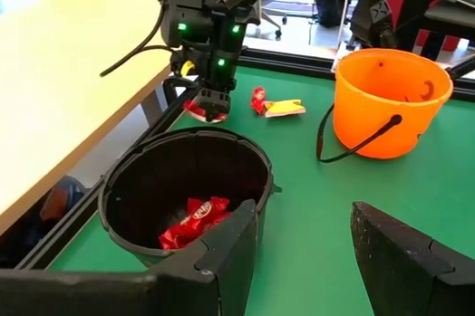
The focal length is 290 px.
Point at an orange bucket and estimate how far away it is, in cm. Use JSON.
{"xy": [393, 85], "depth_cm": 55.0}
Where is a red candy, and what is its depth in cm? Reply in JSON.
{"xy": [206, 213], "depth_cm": 39.6}
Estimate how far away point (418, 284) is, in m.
0.06
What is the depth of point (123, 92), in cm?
63.4
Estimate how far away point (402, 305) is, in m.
0.07
